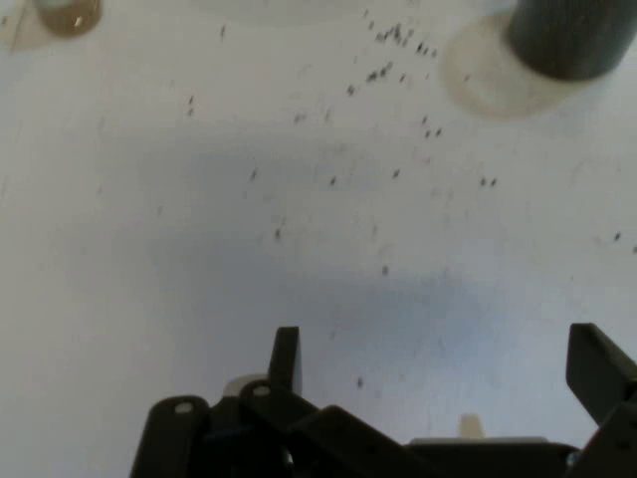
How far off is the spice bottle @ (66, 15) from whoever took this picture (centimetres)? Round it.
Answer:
38cm
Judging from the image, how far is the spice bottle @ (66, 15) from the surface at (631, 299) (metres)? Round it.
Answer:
0.36m
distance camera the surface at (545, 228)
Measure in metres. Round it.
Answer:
0.30m
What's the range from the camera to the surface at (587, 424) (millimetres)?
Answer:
262mm
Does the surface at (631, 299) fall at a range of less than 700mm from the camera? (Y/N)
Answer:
Y
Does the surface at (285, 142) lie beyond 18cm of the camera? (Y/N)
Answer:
Y
